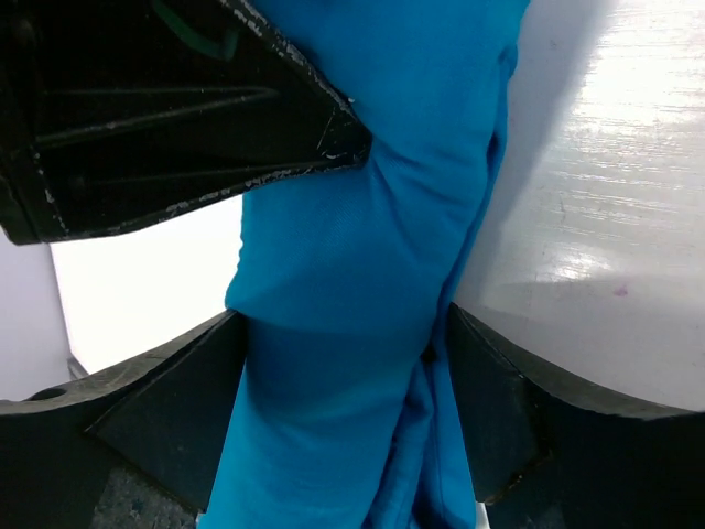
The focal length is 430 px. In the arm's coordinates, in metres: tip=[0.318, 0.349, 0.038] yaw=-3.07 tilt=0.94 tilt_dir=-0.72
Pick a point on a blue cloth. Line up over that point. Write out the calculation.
Blue cloth: at (353, 332)
Where the gripper would land: (346, 316)
Error right in the image: about 0.015 m
Error up in the image: about 0.003 m
Image right, in the arm's axes = (cos(yaw), sin(yaw)) = (cos(-3.07), sin(-3.07)) = (-0.997, -0.072)
Image up, in the arm's axes = (-sin(yaw), cos(yaw)) = (0.072, -0.997)
Move = error right * image right + error up * image up = 0.015 * (-0.997, -0.072) + 0.003 * (0.072, -0.997) = (-0.015, -0.004) m
Target = tip + move = (0.318, 0.349) + (-0.015, -0.004) = (0.303, 0.345) m
Distance to move = sqrt((-0.015)^2 + (-0.004)^2) = 0.016 m
Lined up before moving (within 0.02 m)? 0.016 < 0.02, so yes
